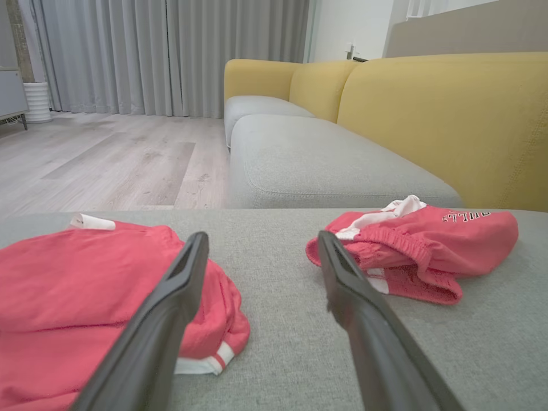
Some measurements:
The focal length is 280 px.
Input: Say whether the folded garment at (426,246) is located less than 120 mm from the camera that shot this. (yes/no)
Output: no
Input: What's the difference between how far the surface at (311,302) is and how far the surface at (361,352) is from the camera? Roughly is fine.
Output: 173 mm
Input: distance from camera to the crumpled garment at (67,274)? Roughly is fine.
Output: 181 mm
